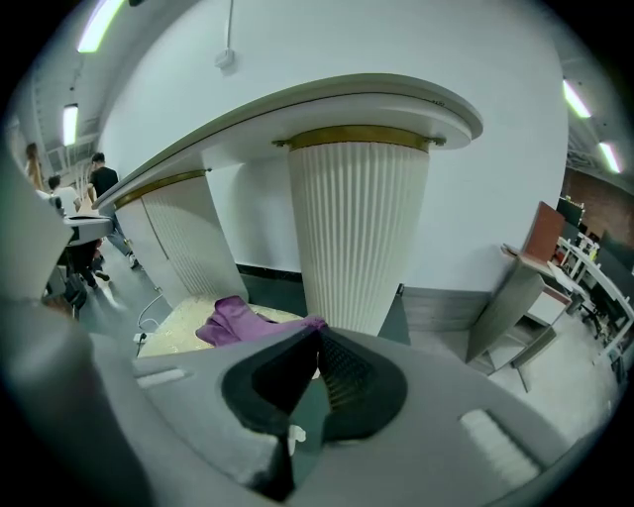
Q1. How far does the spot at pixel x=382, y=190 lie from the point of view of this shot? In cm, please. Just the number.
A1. 18.1

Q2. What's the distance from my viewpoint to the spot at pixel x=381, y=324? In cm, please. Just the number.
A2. 41.7

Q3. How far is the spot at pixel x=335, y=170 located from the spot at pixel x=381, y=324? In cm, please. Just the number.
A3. 44.1

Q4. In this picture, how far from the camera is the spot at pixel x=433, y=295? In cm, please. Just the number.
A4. 76.1

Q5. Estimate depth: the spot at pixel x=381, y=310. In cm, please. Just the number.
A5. 34.6

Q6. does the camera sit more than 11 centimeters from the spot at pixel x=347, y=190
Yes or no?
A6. Yes

